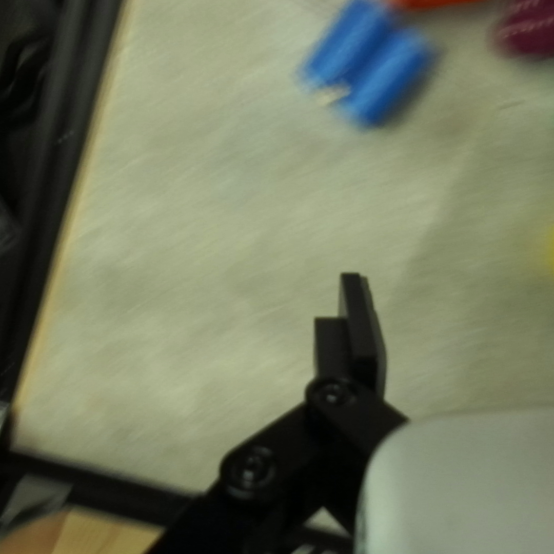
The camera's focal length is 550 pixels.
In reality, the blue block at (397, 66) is 2 cm wide.
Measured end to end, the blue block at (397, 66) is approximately 4 cm.
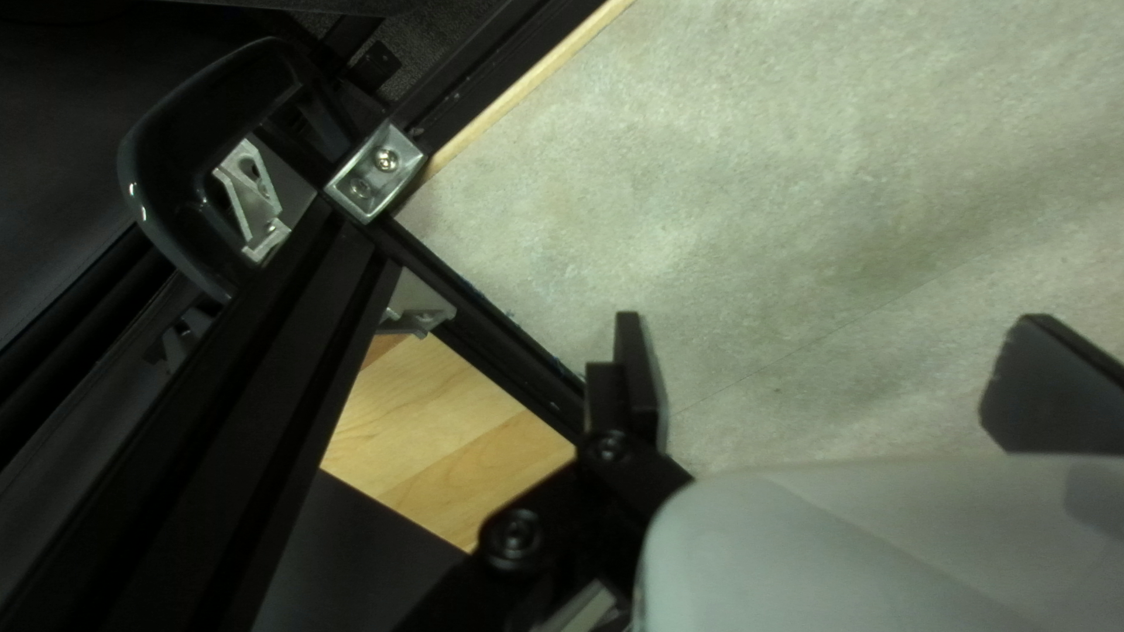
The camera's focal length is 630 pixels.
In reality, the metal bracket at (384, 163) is 2 cm wide.
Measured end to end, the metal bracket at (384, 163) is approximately 3 cm.
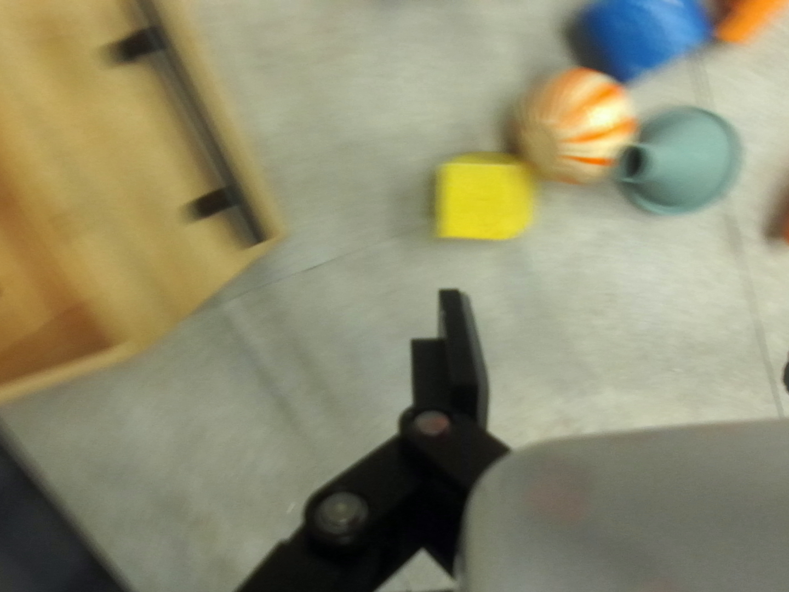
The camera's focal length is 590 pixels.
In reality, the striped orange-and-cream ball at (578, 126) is 5 cm wide.
